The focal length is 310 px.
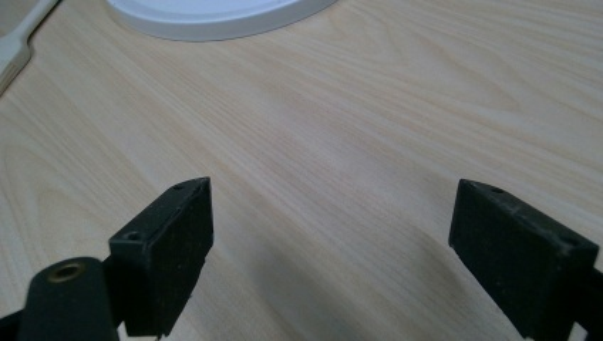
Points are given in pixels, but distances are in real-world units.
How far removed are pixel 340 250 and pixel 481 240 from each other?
50 millimetres

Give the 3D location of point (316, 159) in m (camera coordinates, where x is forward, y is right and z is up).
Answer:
(0.136, 0.007, 0.005)

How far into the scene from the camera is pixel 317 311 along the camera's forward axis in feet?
0.345

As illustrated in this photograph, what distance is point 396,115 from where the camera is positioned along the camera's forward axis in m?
0.143

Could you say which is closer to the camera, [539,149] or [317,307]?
[317,307]

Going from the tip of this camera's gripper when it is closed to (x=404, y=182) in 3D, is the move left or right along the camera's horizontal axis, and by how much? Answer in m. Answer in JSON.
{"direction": "right", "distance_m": 0.033}

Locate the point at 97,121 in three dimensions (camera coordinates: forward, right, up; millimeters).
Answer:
(163, -108, 26)

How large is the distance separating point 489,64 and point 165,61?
0.176m

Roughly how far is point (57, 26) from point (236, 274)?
0.225m

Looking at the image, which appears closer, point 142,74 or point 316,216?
point 316,216

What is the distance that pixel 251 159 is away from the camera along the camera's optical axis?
0.140 metres

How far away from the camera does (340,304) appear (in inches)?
4.15

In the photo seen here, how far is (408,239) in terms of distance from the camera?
114 mm

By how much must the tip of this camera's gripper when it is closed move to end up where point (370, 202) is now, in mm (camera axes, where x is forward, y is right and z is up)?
(11, 19, -6)

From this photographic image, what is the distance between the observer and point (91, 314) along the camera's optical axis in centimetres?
4.7

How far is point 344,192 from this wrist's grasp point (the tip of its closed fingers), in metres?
0.017

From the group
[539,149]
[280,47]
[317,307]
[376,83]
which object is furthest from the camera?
[280,47]

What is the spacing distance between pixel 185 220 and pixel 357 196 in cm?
7.1

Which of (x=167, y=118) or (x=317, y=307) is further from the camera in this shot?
(x=167, y=118)

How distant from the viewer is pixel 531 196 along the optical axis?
117 mm

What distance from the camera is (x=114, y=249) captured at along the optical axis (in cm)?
6.0

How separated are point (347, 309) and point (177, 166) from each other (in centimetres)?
9.5

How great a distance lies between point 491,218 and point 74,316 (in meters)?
0.085

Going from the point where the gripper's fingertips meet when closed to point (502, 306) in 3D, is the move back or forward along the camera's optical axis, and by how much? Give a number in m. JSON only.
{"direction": "back", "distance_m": 0.042}

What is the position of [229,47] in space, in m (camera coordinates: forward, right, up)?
(0.181, -0.042, 0.072)

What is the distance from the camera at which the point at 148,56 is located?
7.31 inches

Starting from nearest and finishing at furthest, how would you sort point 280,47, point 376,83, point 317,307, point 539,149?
1. point 317,307
2. point 539,149
3. point 376,83
4. point 280,47
